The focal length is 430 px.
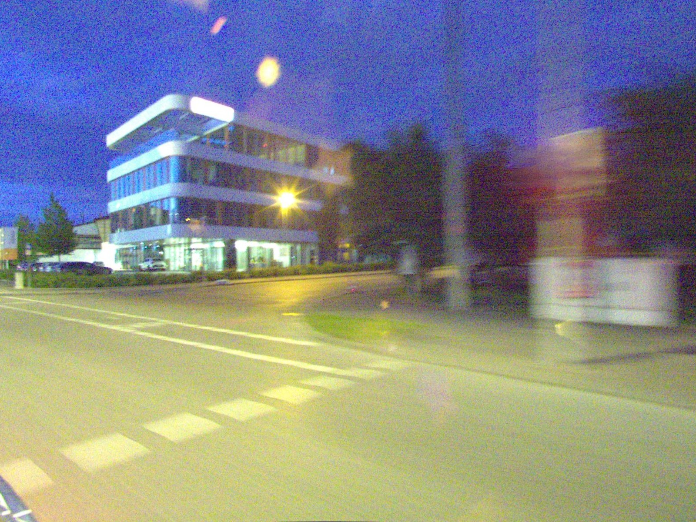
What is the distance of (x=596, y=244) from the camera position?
13.2 meters

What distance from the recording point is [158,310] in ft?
63.3

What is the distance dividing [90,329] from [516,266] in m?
16.3

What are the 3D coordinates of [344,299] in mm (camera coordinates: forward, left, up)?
(21305, 203, -1849)

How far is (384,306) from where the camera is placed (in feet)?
54.2

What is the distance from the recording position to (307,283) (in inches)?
1378

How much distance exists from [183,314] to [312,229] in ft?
110

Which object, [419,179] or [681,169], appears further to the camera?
[419,179]

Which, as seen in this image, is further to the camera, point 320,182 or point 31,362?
point 320,182

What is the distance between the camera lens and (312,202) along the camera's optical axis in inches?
1983

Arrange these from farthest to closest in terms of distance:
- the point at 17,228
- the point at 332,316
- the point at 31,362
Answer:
the point at 17,228, the point at 332,316, the point at 31,362

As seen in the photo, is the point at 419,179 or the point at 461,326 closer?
the point at 461,326

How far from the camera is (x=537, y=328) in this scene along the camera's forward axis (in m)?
10.5

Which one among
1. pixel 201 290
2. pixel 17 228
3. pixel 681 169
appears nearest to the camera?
pixel 681 169

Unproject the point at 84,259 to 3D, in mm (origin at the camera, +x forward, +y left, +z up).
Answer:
(75598, 47103, 231)

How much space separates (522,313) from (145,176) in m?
38.8

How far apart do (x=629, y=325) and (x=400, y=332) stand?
492cm

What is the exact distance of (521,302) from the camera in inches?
553

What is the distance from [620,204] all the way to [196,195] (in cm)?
3346

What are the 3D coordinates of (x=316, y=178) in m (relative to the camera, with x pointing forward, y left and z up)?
(50.76, 3.66, 9.38)

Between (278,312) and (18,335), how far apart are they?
8.27 m

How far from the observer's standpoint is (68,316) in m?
17.4

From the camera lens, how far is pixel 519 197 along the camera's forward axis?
1541cm
